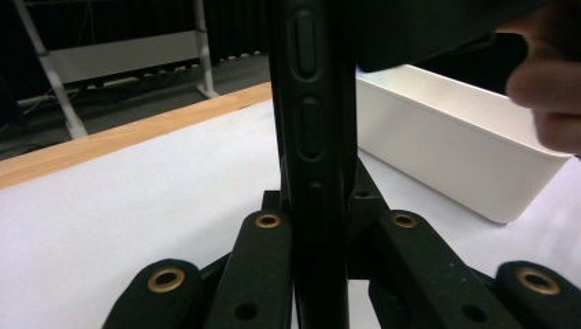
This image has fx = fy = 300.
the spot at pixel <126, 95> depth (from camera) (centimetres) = 187.1
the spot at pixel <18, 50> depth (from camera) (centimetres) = 146.3
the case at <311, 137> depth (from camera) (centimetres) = 6.6
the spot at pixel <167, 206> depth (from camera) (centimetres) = 30.2
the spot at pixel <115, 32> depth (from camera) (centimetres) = 165.8
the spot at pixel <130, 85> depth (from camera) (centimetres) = 197.4
